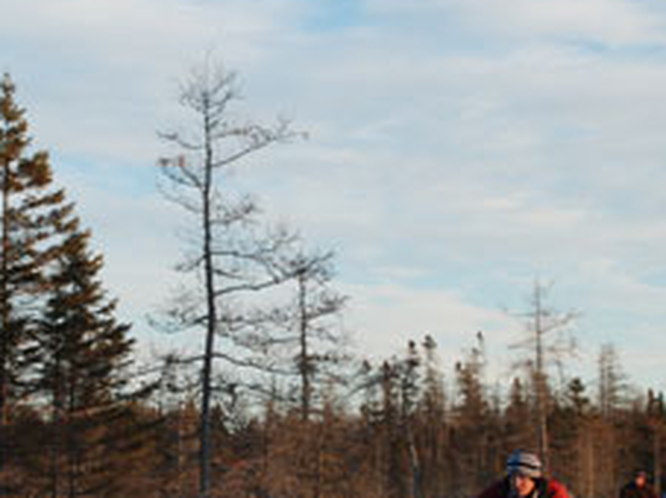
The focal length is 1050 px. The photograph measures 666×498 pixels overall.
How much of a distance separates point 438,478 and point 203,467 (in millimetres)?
54595

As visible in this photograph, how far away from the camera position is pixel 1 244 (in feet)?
89.5

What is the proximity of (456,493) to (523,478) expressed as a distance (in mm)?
68612

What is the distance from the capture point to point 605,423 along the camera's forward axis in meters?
74.2

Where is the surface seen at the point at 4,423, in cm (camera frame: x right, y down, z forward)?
(-829, 438, 2554)

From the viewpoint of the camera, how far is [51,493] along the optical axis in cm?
2791

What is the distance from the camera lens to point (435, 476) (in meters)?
75.0

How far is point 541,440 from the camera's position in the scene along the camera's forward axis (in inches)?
1365

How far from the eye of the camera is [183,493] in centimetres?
2668

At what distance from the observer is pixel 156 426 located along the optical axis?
103 ft

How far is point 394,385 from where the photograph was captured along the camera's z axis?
21715mm

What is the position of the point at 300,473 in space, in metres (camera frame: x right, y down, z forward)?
(-0.70, 4.93, 22.82)

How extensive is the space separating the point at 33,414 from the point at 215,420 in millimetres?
7901

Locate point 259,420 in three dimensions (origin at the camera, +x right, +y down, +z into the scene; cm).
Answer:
(-170, 399, 2418)

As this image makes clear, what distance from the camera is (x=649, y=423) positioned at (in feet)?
240
